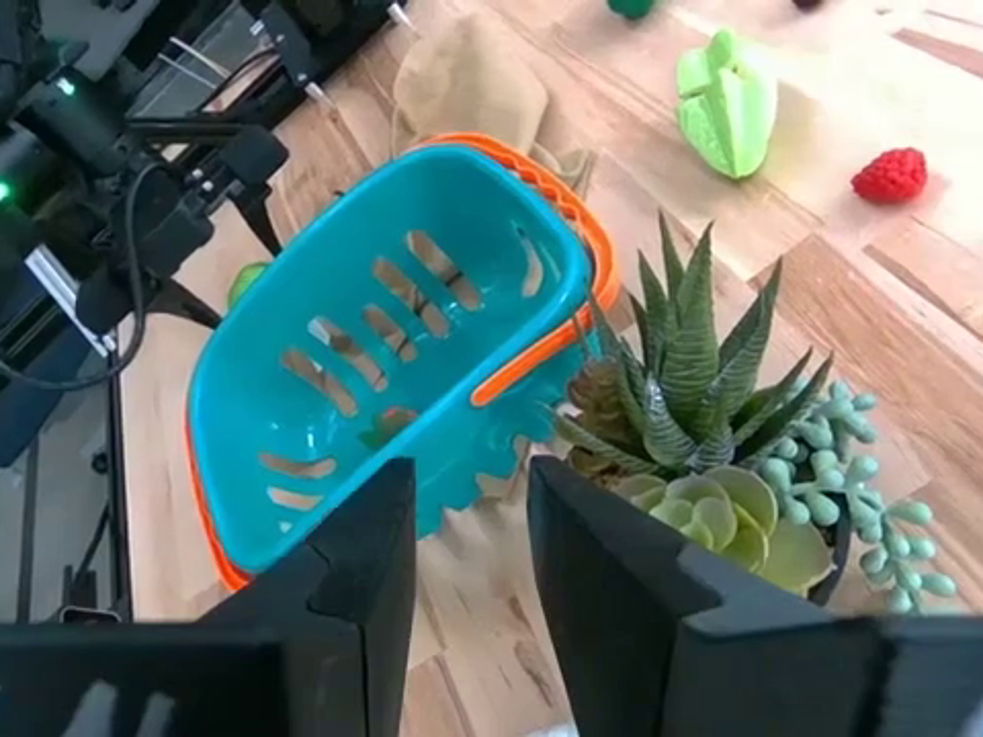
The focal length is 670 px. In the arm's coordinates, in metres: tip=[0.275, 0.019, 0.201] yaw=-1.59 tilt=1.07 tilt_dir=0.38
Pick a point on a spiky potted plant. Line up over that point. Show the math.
Spiky potted plant: at (711, 418)
Where the gripper would land: (757, 668)
Error right in the image ≈ 0.020 m, ignoring height (the point only appears left of the landing spot because of the viewpoint)
Error up in the image ≈ 0.059 m
Image right, in the arm's axes = (cos(yaw), sin(yaw)) = (cos(-1.59), sin(-1.59)) = (-0.019, -1.000)
Image up, in the arm's axes = (-sin(yaw), cos(yaw)) = (1.000, -0.019)
Move = error right × image right + error up × image up = 0.020 × (-0.019, -1.000) + 0.059 × (1.000, -0.019) = (0.059, -0.021) m
Goal = tip + move = (0.275, 0.019) + (0.059, -0.021) = (0.334, -0.002) m
Length of the move = √(0.059² + (-0.021)²) = 0.063 m
Lined up already (within 0.02 m)? 0.063 ≥ 0.02, so no
